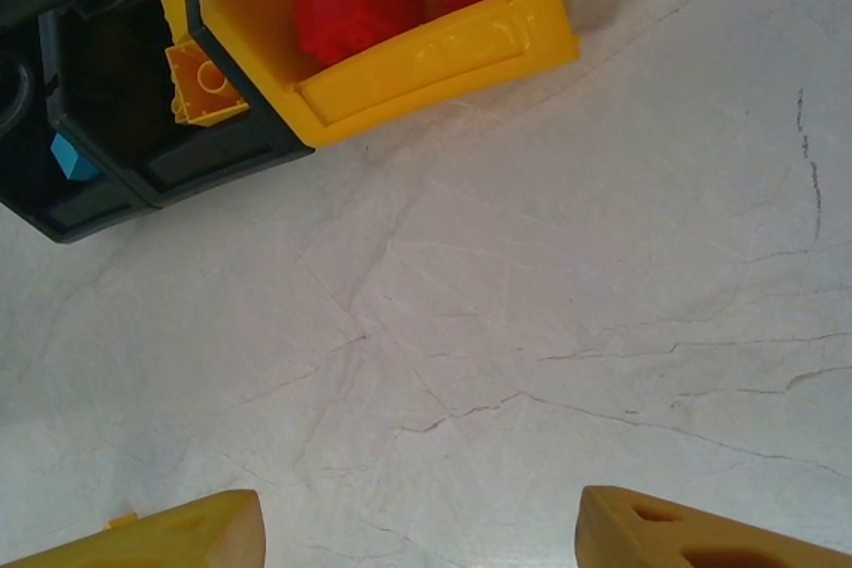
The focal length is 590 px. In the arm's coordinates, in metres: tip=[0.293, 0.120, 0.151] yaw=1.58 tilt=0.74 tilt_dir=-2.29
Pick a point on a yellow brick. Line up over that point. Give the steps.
Yellow brick: pixel (207, 84)
Spot straight below the gripper: (640, 399)
Error right in the image ≈ -0.162 m
Error up in the image ≈ 0.130 m
Image right, in the arm's axes = (cos(yaw), sin(yaw)) = (cos(1.58), sin(1.58)) = (-0.009, 1.000)
Image up, in the arm's axes = (-sin(yaw), cos(yaw)) = (-1.000, -0.009)
Move = error right × image right + error up × image up = -0.162 × (-0.009, 1.000) + 0.130 × (-1.000, -0.009) = (-0.129, -0.163) m
Goal = tip + move = (0.293, 0.120) + (-0.129, -0.163) = (0.164, -0.043) m
Length of the move = √((-0.129)² + (-0.163)²) = 0.208 m
Lined up before moving (within 0.02 m)? 0.208 ≥ 0.02, so no
